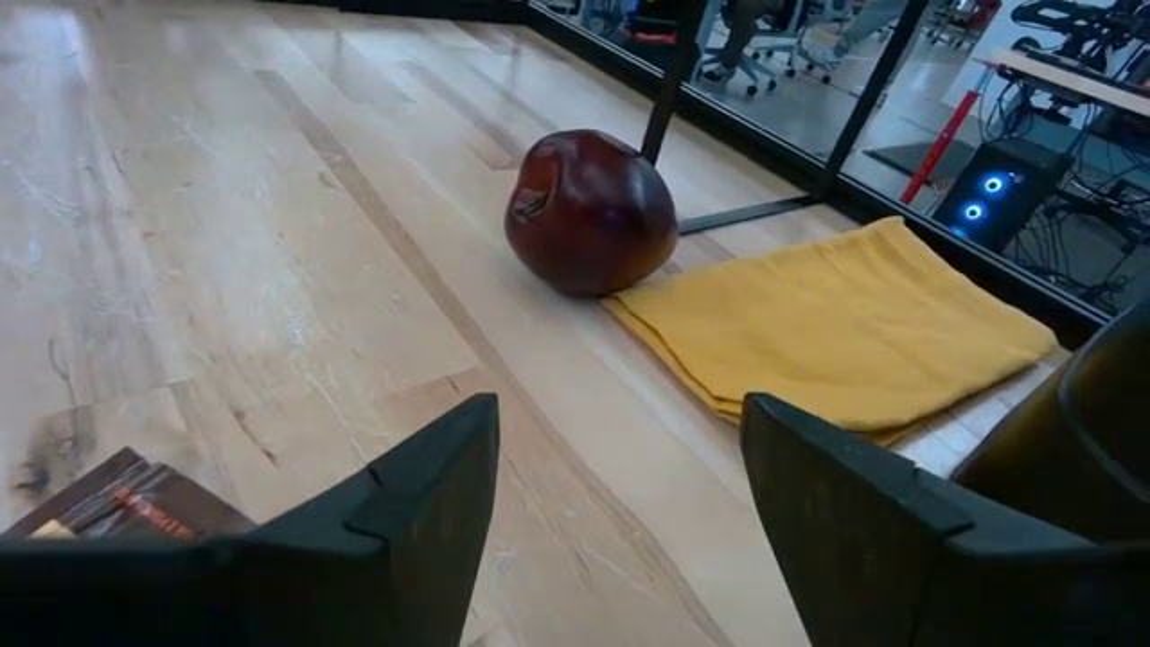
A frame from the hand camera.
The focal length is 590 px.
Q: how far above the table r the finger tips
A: Approximately 0.073 m.
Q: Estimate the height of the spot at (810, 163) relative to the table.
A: Approximately 0.016 m.
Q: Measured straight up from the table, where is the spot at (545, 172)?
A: Approximately 0.049 m.
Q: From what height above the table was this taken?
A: Approximately 0.151 m.
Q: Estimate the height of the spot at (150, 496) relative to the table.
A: Approximately 0.028 m.
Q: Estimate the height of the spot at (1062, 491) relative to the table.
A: Approximately 0.043 m.
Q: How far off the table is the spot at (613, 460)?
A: Approximately 0.000 m.
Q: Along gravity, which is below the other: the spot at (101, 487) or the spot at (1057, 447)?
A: The spot at (101, 487).
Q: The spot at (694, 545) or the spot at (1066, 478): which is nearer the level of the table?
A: The spot at (694, 545).
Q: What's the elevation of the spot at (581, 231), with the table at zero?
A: Approximately 0.036 m.
